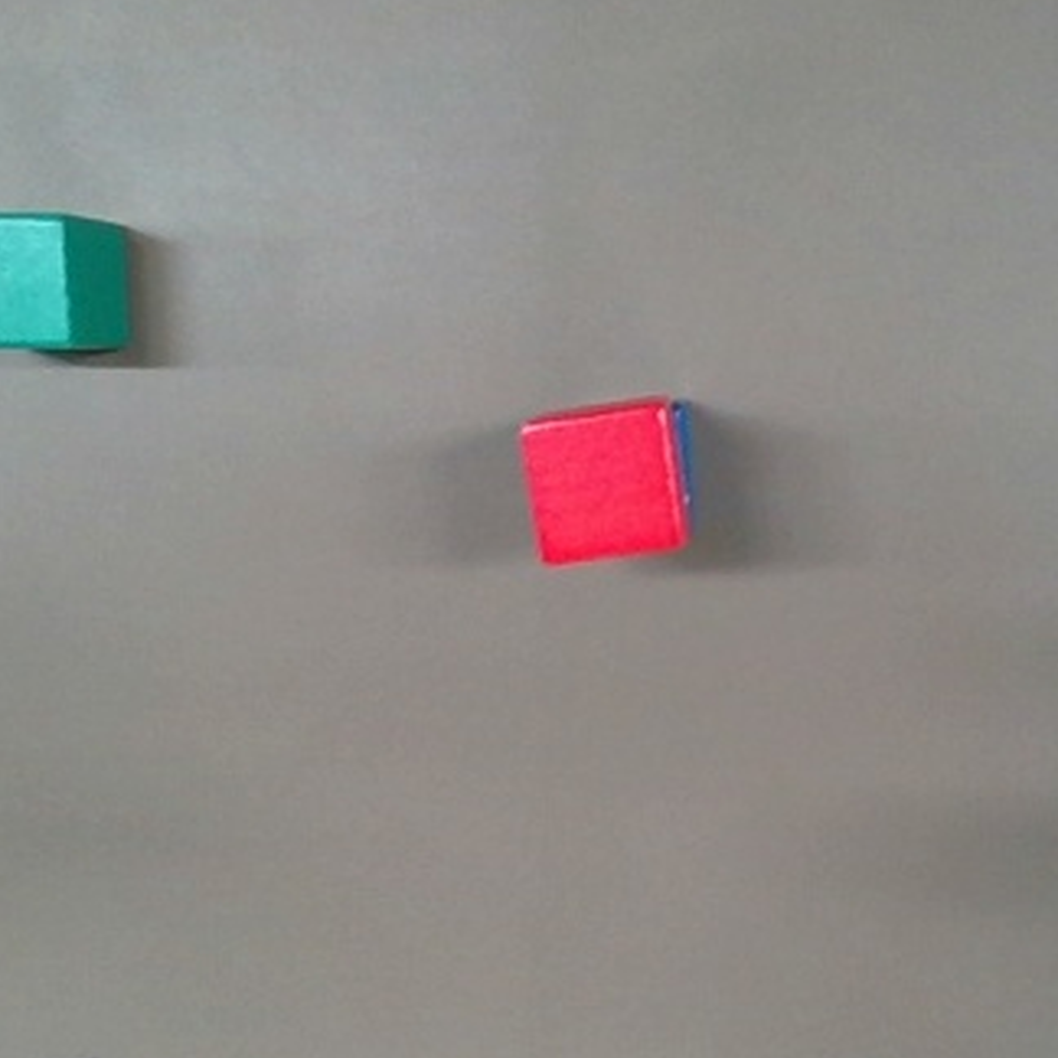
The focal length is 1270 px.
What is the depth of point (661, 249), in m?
0.493
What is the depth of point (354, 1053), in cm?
58.5
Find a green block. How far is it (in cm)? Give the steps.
Position in the image: (34, 282)
Opposite edges: (37, 213), (37, 347)
Apparent size = 347 − 213 = 134 px
True size ≈ 4.9 cm
Distance = focal length × true size / apparent size = 1270 × 4.9 / 134 = 46.4 cm
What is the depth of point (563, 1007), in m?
0.567
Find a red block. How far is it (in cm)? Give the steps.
Position in the image: (609, 468)
Opposite edges: (531, 490), (686, 471)
Apparent size = √((686 − 531)² + (490 − 471)²) = 156 px
True size ≈ 5.5 cm
Distance = focal length × true size / apparent size = 1270 × 5.5 / 156 = 44.8 cm
